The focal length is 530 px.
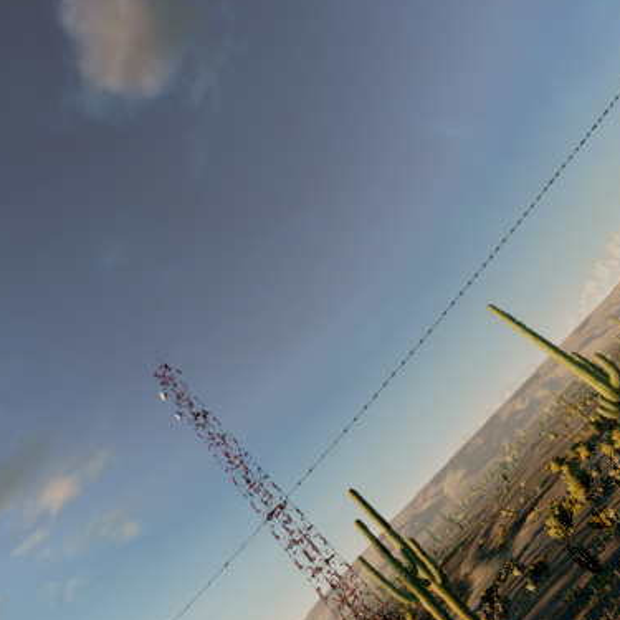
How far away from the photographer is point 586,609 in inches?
888

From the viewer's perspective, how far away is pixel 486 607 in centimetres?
3813

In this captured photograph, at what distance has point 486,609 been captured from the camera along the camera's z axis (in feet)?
125

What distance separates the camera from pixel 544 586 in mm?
31480

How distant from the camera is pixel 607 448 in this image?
56628 mm

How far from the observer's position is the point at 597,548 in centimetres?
2728

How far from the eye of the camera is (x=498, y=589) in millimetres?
45158

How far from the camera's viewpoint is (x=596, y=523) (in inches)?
1192

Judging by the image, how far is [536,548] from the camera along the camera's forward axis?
45.8 metres
